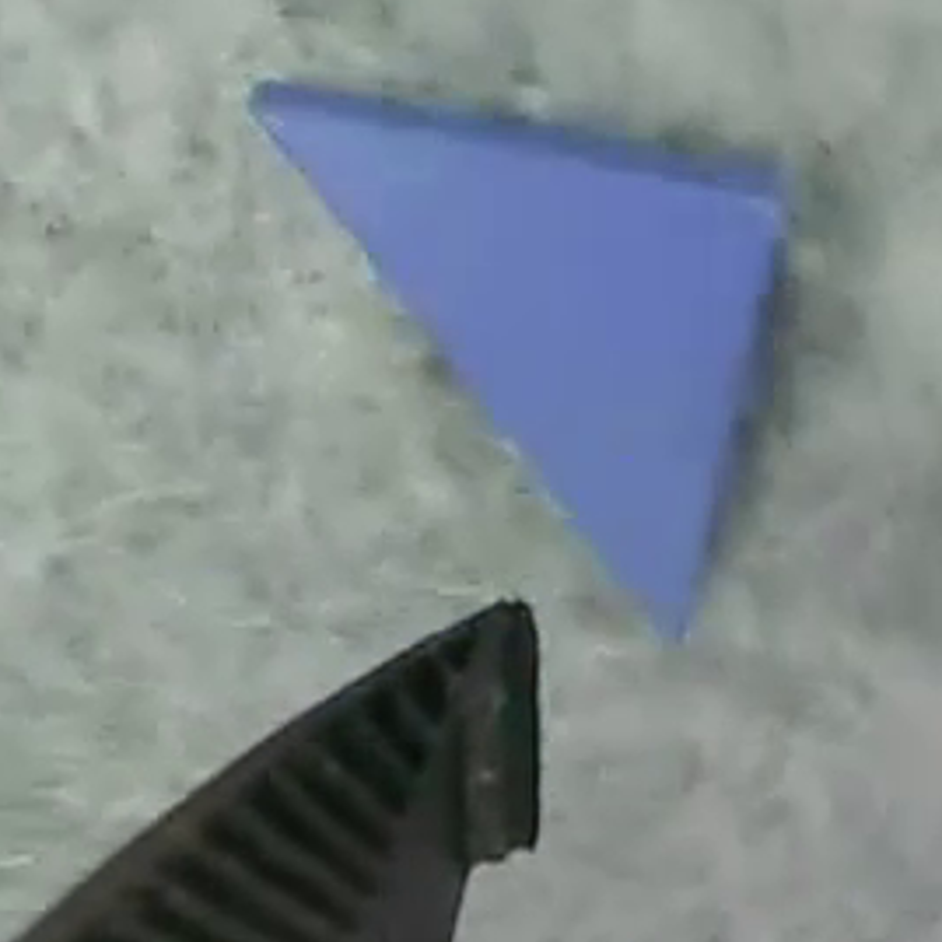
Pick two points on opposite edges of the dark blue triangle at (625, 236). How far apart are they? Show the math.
Real span ≈ 3.4 cm
Edge pixels: (452, 373), (733, 152)
Span in the image = sqrt((733 - 452)^2 + (373 - 152)^2) = 357 px
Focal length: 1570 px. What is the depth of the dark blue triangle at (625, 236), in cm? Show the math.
Distance from the camera = focal length * real span / span in the image = 1570 * 3.4 / 357 = 15.0 cm
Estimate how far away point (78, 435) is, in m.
0.16
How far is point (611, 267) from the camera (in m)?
0.14
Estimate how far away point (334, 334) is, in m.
0.16
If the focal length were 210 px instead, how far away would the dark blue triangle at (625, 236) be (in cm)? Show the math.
Distance from the camera = focal length * real span / span in the image = 210 * 3.4 / 357 = 2.0 cm
